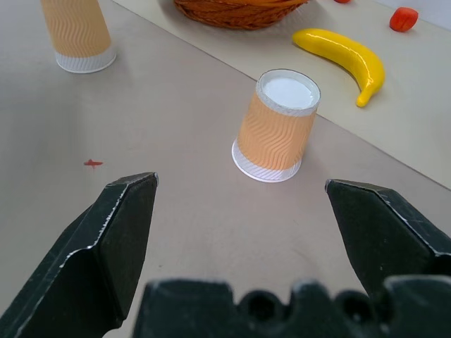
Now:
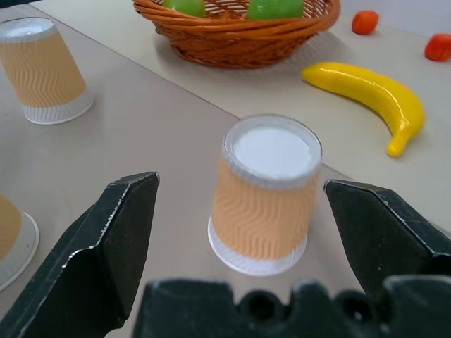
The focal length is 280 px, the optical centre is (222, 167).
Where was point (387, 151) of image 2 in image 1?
[356, 103]
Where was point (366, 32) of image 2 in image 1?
[345, 2]
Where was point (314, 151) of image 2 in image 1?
[315, 94]
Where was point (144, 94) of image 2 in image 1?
[160, 49]
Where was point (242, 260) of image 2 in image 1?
[260, 171]
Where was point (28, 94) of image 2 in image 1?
[68, 44]
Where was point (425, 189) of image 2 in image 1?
[380, 129]
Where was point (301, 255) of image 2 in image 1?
[298, 170]
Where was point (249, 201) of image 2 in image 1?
[273, 125]
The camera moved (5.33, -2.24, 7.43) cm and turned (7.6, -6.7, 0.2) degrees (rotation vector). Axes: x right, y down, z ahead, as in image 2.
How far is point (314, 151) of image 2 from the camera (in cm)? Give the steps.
Same point in image 1: (315, 94)
Lens distortion: small
Corrected for the turn = (315, 94) rotated by (-7.6, 6.7, -0.2) degrees = (350, 130)
Parallax in x = 350 - 314 = 36 px
Pixels from centre = 350 - 222 = 128 px
Depth = (focal length * move right - pixels from centre * move ahead) / parallax = (280 * 5.33 - 128 * 7.43) / 36 = (1492.4 - 951.04) / 36 = 541.36 / 36 = 15.0 cm
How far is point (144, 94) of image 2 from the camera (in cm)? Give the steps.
Same point in image 1: (160, 49)
Lens distortion: small
Corrected for the turn = (160, 49) rotated by (-7.6, 6.7, -0.2) degrees = (195, 93)
Parallax in x = 195 - 144 = 51 px
Pixels from centre = 195 - 222 = -27 px
Depth = (focal length * move right - pixels from centre * move ahead) / parallax = (280 * 5.33 - (-27) * 7.43) / 51 = (1492.4 - (-200.61)) / 51 = 1693.01 / 51 = 33.2 cm
